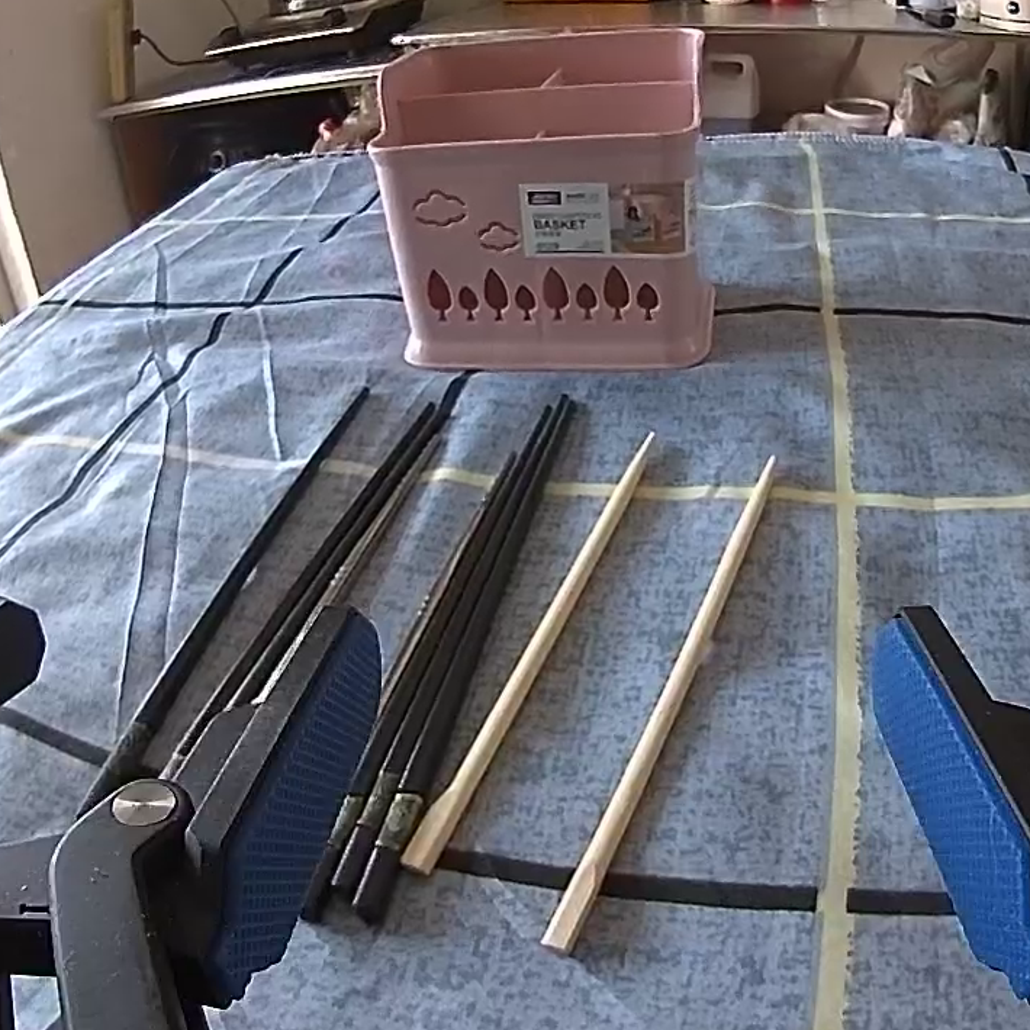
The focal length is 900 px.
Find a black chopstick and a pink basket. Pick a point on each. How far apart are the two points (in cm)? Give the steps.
Black chopstick: at (435, 715), depth ≈ 24.4 cm
Pink basket: at (533, 166), depth ≈ 37.2 cm
Offset across the image ≈ 19.1 cm
Depth offset = 37.2 - 24.4 = 12.8 cm
Total distance = sqrt(offset across the image^2 + depth offset^2) = sqrt(19.1^2 + 12.8^2) = 23.0 cm
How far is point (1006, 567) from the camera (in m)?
0.276
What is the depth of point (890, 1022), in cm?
15.4
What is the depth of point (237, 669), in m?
0.260
